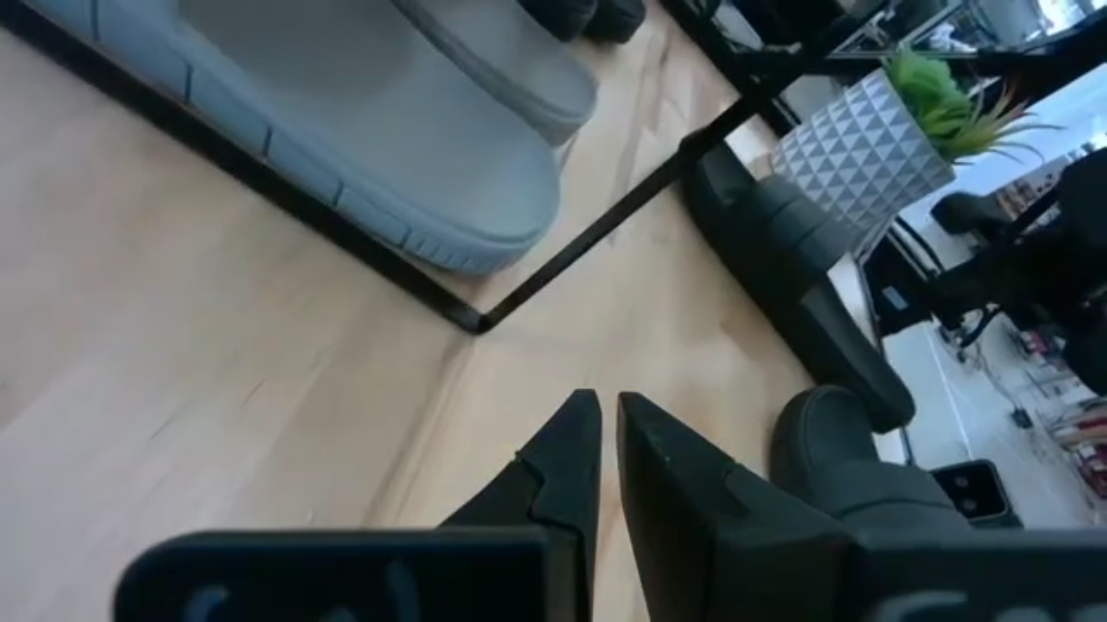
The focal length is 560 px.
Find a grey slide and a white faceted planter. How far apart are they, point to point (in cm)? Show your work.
Grey slide: at (320, 80), depth ≈ 18.1 cm
White faceted planter: at (858, 156), depth ≈ 49.0 cm
Offset across the image ≈ 34.8 cm
Depth offset = 49.0 - 18.1 = 30.9 cm
Distance = sqrt(offset across the image^2 + depth offset^2) = sqrt(34.8^2 + 30.9^2) = 46.5 cm
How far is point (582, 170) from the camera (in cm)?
28.8
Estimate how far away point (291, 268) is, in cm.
15.9
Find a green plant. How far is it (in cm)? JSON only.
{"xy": [966, 130], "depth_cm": 47.9}
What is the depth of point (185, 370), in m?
0.129
